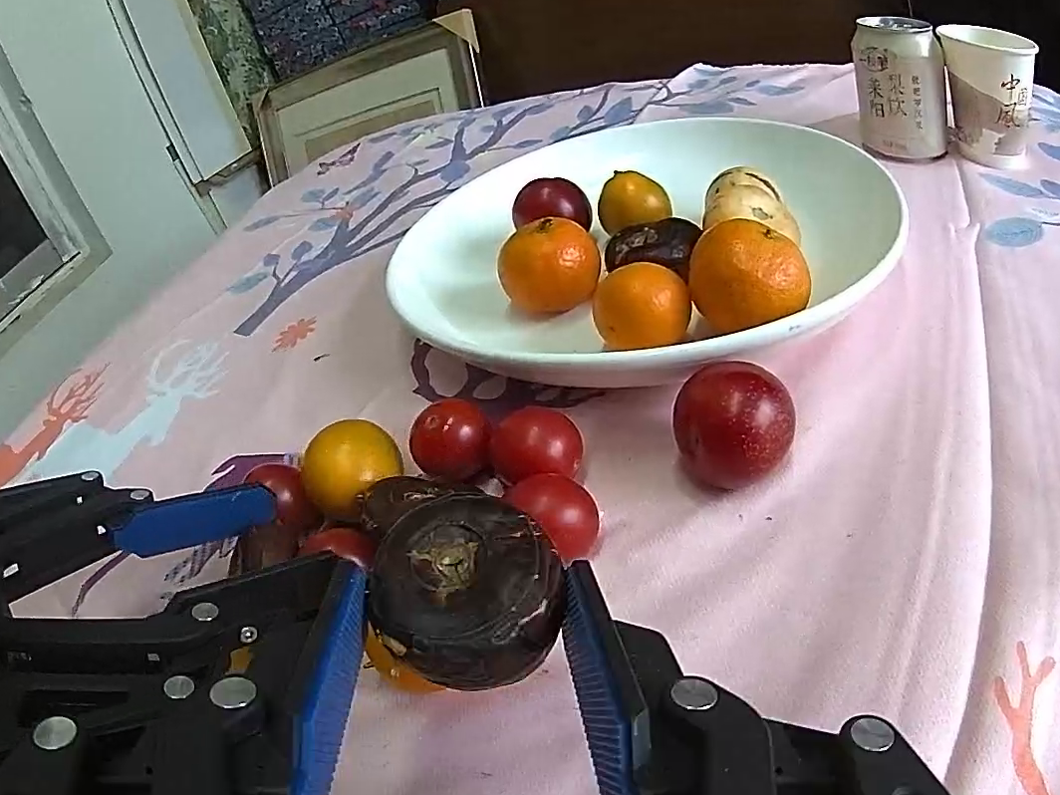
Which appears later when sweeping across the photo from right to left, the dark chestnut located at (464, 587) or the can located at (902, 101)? the dark chestnut
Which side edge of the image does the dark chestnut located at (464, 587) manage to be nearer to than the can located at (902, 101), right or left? left
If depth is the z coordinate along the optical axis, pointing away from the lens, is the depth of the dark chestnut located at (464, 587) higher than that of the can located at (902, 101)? no
